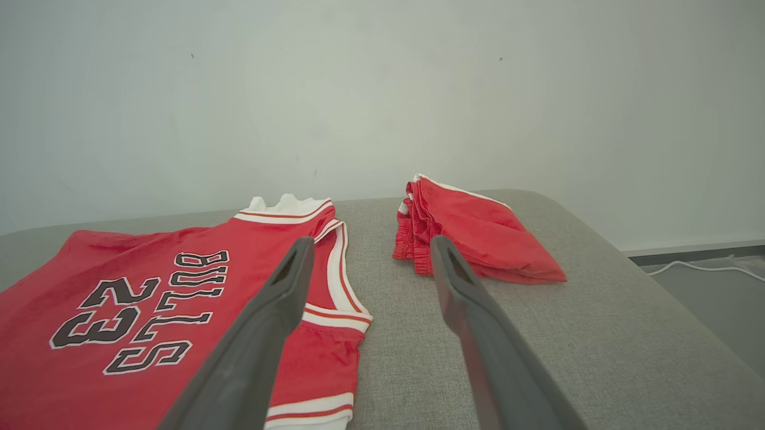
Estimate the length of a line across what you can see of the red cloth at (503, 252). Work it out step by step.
Actual size: about 18.9 cm
Endpoints: (397, 217), (564, 273)
Size in pixels = sqrt((564 - 397)^2 + (273 - 217)^2) = 176 px
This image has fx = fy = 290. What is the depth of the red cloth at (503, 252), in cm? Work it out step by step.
Depth = focal length * actual size / size in pixels = 290 * 18.9 / 176 = 31.1 cm
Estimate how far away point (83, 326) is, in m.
0.266
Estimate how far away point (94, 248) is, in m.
0.369
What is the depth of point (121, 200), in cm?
63.0
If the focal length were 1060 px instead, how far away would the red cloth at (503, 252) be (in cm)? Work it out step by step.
Depth = focal length * actual size / size in pixels = 1060 * 18.9 / 176 = 113.8 cm
